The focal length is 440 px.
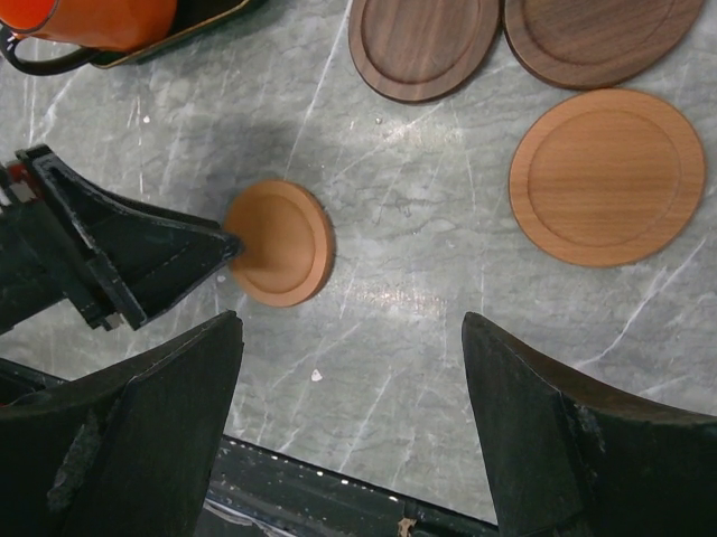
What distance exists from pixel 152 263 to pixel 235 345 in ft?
0.488

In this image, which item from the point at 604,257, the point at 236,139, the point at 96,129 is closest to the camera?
the point at 604,257

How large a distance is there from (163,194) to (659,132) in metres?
0.339

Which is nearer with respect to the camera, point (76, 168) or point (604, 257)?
point (604, 257)

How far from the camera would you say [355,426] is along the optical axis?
12.32 inches

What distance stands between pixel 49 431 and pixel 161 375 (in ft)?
0.104

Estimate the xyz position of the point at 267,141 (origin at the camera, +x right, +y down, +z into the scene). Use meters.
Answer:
(-0.070, -0.087, 0.308)

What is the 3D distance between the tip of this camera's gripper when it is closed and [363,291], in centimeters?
14.5

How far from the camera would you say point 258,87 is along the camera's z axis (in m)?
0.305

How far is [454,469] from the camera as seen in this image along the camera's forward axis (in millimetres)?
287

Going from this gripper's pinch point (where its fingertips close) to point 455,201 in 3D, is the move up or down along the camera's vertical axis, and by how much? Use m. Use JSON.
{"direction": "up", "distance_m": 0.057}

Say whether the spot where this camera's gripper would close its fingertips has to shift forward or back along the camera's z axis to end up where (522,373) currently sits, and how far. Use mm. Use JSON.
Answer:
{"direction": "back", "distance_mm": 57}

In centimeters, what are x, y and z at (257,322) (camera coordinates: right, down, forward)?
(-8.4, 4.3, 33.5)

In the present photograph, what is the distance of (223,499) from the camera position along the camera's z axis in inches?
14.76

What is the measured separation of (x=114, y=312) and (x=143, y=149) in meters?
0.170

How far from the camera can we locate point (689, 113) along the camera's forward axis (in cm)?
21.0

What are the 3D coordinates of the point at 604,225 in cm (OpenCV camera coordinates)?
(12.2, -2.1, 22.6)

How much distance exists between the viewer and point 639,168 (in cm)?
21.6

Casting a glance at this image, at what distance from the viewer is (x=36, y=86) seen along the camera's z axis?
1.312 feet

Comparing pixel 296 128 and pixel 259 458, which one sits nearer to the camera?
pixel 296 128

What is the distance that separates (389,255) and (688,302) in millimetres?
163

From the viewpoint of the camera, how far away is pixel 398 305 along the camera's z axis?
286 mm

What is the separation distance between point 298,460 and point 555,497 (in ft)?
0.981

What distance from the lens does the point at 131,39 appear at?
0.302 metres

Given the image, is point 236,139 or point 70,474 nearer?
point 70,474

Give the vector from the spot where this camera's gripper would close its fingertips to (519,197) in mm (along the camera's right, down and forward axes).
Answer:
(88, -56, 90)

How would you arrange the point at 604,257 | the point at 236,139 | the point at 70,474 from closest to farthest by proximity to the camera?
the point at 70,474, the point at 604,257, the point at 236,139
